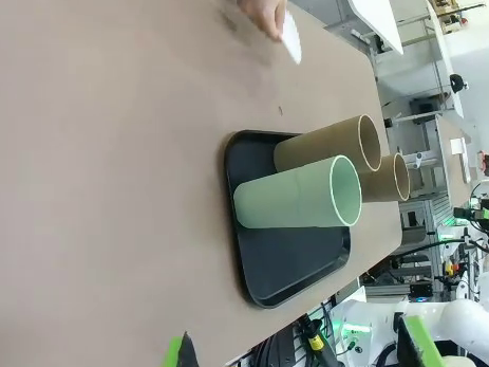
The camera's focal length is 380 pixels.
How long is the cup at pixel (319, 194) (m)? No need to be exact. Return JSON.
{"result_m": 0.17}
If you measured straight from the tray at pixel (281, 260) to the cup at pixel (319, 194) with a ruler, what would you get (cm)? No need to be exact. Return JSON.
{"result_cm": 20}
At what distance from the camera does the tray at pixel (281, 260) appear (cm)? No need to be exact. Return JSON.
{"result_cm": 60}
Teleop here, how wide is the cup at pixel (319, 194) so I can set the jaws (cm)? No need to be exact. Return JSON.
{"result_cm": 7}
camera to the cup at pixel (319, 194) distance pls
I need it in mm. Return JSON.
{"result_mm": 433}
